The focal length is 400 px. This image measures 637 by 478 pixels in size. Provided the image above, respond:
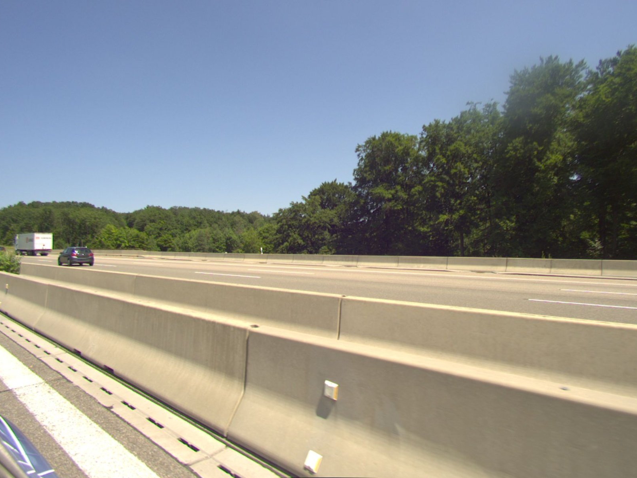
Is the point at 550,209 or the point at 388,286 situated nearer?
the point at 388,286

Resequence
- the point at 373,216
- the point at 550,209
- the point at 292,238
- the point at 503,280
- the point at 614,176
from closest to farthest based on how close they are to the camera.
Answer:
the point at 503,280 < the point at 614,176 < the point at 550,209 < the point at 373,216 < the point at 292,238

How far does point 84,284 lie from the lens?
11.0 m

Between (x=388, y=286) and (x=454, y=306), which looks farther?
(x=388, y=286)

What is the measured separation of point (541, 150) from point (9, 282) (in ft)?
157

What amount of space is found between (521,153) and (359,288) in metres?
36.8

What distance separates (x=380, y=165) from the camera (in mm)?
63684

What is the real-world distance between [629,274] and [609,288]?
650 centimetres

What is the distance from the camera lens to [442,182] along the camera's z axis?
5412cm

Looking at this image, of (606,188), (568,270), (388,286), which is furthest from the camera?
(606,188)

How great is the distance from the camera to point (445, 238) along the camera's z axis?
200 ft

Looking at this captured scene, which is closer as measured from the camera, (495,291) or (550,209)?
(495,291)

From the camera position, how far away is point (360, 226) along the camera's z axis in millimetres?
70376

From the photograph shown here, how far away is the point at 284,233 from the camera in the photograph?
242ft

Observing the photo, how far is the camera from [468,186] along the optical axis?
5748cm

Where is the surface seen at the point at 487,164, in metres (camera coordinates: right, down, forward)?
(23.72, -10.16, 55.05)

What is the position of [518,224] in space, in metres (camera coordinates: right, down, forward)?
(21.20, -1.50, 41.52)

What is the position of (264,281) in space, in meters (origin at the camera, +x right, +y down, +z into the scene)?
(-2.12, 1.64, 15.75)

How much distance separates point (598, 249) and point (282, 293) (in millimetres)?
60394

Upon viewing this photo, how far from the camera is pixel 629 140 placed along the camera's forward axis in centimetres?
3650

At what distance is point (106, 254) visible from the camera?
29656mm

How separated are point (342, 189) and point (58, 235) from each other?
166 feet

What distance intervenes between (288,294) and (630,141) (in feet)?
136
